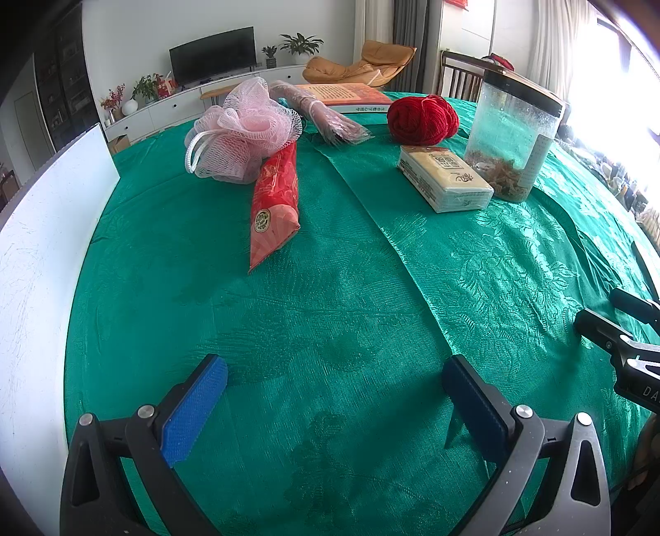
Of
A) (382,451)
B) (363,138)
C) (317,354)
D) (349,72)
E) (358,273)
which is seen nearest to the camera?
(382,451)

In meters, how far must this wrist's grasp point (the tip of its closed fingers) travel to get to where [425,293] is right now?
0.060

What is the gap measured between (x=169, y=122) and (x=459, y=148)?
2.819 meters

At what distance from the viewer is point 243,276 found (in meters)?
0.145

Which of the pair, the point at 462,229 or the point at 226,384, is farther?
the point at 462,229

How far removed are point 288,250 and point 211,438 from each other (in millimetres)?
116

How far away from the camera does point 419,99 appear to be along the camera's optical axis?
213mm

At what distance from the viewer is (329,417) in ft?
0.327

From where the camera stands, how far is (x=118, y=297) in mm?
134

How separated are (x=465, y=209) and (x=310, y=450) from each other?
0.196 metres

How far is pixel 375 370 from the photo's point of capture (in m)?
0.113

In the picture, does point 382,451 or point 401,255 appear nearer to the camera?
point 382,451

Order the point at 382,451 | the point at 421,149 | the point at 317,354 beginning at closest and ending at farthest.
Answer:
the point at 382,451 < the point at 317,354 < the point at 421,149

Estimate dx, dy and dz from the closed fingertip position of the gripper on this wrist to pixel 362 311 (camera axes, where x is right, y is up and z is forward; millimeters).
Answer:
(15, 20, 1)

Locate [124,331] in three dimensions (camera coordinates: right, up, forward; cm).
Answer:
(-13.3, -3.0, 11.9)

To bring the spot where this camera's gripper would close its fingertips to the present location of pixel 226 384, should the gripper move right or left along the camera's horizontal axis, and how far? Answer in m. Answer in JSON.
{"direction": "left", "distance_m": 0.051}

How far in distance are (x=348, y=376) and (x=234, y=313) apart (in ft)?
0.225

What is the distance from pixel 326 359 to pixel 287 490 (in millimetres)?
65

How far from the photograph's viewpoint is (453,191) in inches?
6.34

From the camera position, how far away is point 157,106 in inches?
63.11

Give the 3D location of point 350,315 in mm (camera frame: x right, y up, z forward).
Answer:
(9, -16, 130)

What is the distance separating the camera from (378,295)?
137mm

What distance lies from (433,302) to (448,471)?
0.089m

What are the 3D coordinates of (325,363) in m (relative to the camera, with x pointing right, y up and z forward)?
(-0.004, -0.037, 0.115)

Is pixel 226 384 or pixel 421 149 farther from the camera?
pixel 421 149

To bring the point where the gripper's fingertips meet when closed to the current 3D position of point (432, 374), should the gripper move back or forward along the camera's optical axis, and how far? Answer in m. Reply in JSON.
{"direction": "back", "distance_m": 0.020}

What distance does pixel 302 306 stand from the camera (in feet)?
0.437
